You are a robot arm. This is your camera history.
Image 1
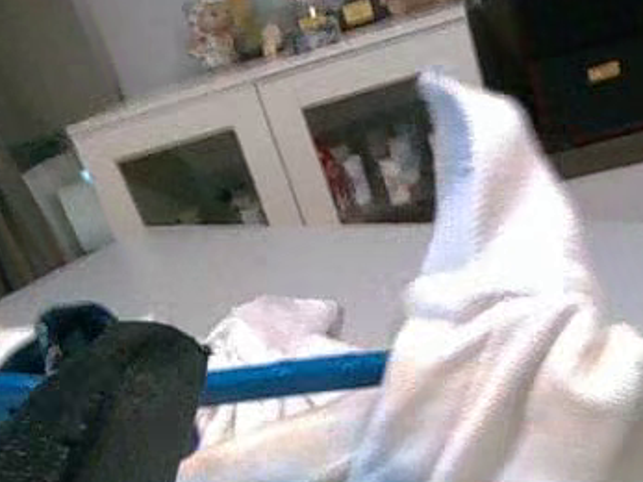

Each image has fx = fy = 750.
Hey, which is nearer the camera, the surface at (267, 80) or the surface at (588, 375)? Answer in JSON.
{"estimate": "surface at (588, 375)"}

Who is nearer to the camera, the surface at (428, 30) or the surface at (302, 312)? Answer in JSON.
{"estimate": "surface at (302, 312)"}

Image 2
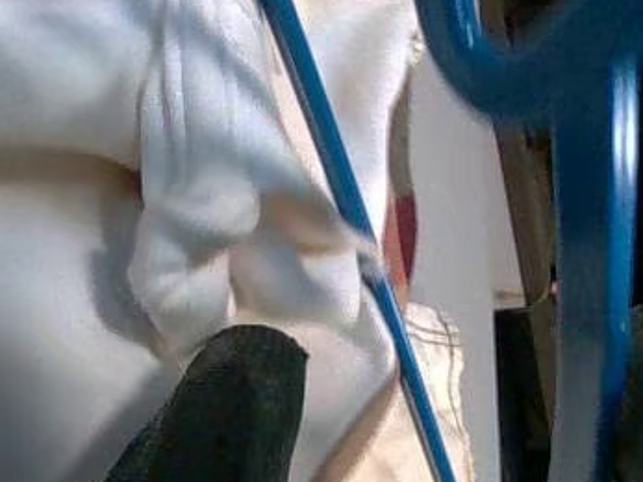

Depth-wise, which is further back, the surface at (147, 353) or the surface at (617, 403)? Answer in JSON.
{"estimate": "surface at (147, 353)"}

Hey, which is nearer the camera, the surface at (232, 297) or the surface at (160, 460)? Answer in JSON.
{"estimate": "surface at (160, 460)"}

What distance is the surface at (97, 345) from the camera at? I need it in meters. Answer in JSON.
{"estimate_m": 0.111}

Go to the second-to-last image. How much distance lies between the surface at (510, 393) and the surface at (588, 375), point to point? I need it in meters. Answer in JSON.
{"estimate_m": 0.018}

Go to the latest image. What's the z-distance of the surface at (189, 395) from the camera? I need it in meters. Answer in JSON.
{"estimate_m": 0.082}

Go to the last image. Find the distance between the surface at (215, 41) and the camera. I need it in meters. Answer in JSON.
{"estimate_m": 0.118}

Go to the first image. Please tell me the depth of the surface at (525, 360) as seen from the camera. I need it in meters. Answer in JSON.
{"estimate_m": 0.145}

